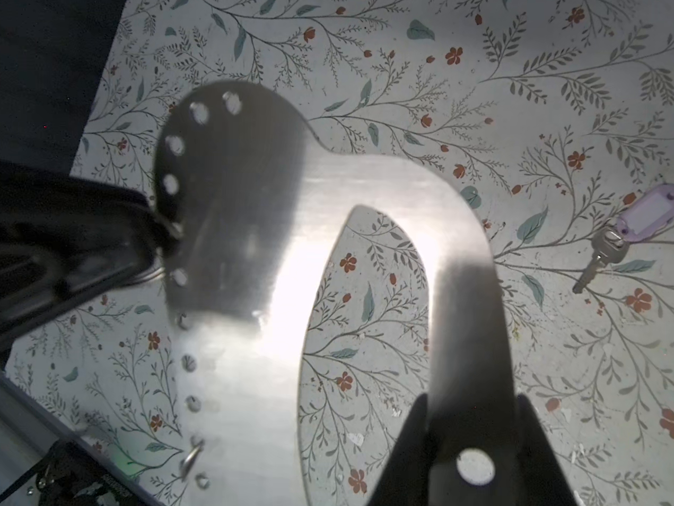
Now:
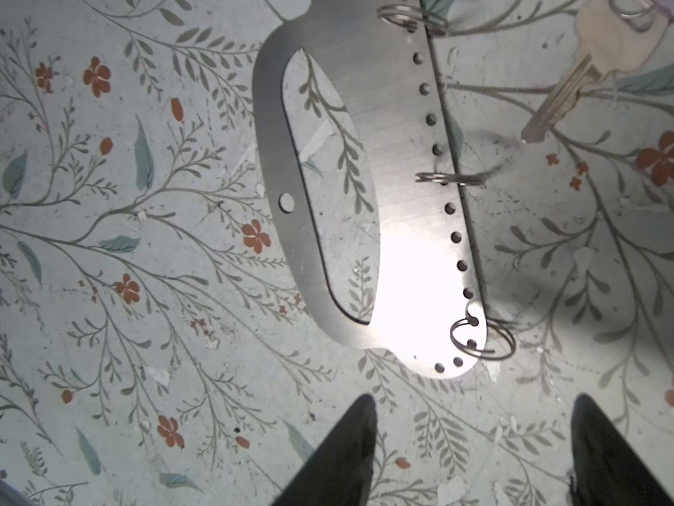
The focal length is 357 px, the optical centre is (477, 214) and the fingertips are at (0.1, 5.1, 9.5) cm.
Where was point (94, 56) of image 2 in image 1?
[348, 252]
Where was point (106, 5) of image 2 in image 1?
[360, 229]
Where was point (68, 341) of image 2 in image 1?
[293, 420]
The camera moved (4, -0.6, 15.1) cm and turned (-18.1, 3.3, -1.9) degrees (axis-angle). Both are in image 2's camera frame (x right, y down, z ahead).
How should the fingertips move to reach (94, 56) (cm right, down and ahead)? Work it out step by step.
Same point in image 1: (348, 252)
Lens distortion: small
With the camera's turn undone = (348, 252) rotated by (18.1, -3.3, 1.9) degrees = (322, 133)
Disparity in x = 322 - 94 = 228 px
Pixels from centre = 322 - 477 = -155 px
Depth = (focal length * move right - pixels from centre * move ahead) / disparity = (357 * 4 - (-155) * 15.1) / 228 = (1428 - (-2340.5)) / 228 = 3768.5 / 228 = 16.5 cm
Right of the camera ~ -17.8 cm
Down from the camera ~ -6.8 cm
From the fingertips = (right, down, depth) - fingertips = (-17.8, -6.8, 16.5) - (0.1, 5.1, 9.5) = (-17.9, -11.9, 7.0) cm
Between the fingers? no
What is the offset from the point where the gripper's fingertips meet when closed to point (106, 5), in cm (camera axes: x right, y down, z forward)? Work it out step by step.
Same point in image 1: (360, 229)
Lens distortion: small
With the camera's turn undone = (360, 229) rotated by (18.1, -3.3, 1.9) degrees = (333, 108)
Disparity in x = 333 - 106 = 227 px
Pixels from centre = 333 - 477 = -144 px
Depth = (focal length * move right - pixels from centre * move ahead) / disparity = (357 * 4 - (-144) * 15.1) / 227 = (1428 - (-2174.4)) / 227 = 3602.4 / 227 = 15.9 cm
Right of the camera ~ -16.6 cm
Down from the camera ~ -8.7 cm
From the fingertips = (right, down, depth) - fingertips = (-16.6, -8.7, 15.9) - (0.1, 5.1, 9.5) = (-16.7, -13.8, 6.4) cm
Between the fingers? no
